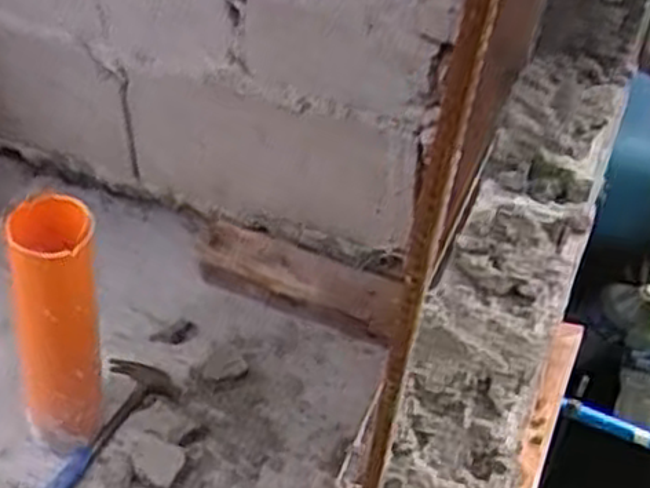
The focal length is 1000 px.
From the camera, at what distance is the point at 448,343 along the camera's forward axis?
27.14 inches

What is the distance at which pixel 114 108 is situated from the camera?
1314mm

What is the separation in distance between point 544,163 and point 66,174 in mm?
808

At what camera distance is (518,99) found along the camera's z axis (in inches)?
36.08

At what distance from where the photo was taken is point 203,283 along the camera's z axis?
134.5 centimetres

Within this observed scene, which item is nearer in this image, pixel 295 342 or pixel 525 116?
pixel 525 116

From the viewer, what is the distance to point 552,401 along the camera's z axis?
1.270 metres

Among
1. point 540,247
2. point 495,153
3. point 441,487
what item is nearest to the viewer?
point 441,487

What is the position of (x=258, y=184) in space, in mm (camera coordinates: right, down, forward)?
(-87, -78, 1308)

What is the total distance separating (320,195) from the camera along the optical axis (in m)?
1.282

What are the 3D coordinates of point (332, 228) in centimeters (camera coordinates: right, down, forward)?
(1.0, -2.1, 131.8)

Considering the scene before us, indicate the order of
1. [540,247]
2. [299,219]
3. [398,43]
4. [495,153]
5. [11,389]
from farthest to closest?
1. [299,219]
2. [11,389]
3. [398,43]
4. [495,153]
5. [540,247]

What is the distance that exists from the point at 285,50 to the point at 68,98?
1.189 feet

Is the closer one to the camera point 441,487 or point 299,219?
point 441,487

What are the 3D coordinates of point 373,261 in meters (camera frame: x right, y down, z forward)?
(0.065, 0.023, 1.328)

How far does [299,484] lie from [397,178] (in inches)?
14.89

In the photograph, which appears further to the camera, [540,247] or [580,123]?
[580,123]

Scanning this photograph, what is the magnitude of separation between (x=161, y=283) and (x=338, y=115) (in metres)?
0.349

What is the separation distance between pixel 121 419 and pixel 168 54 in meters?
0.441

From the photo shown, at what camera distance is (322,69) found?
1135 mm

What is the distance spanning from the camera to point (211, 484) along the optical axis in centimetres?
113.5

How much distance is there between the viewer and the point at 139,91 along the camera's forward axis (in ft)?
4.188

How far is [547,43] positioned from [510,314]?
0.401m
